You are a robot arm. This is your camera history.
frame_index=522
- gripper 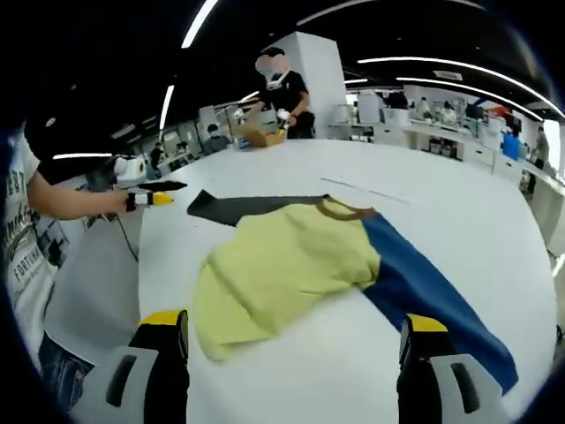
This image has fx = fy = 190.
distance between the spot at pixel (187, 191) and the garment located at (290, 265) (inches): 27.7
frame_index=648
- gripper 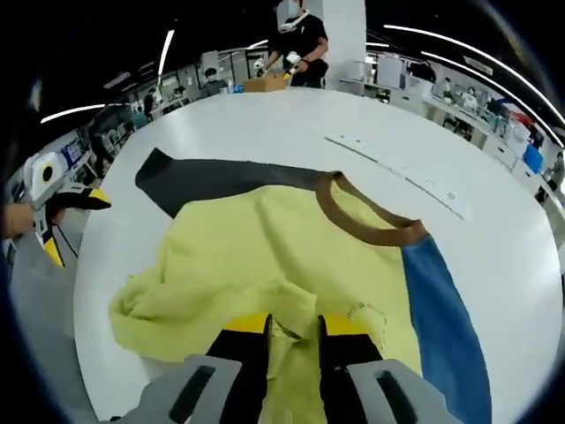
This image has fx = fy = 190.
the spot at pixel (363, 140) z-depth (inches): 12.6
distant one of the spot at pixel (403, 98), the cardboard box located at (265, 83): spot at pixel (403, 98)
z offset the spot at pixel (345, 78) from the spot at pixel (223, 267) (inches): 65.3
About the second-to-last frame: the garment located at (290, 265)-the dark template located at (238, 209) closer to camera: garment
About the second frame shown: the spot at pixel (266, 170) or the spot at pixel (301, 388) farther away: spot at pixel (266, 170)
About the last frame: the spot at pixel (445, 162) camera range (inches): 11.1
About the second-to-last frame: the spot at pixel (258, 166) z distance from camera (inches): 32.1
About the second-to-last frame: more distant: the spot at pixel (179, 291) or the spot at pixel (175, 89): spot at pixel (175, 89)
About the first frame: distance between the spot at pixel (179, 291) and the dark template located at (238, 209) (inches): 10.2
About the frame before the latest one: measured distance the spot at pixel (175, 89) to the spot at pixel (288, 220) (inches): 207.4
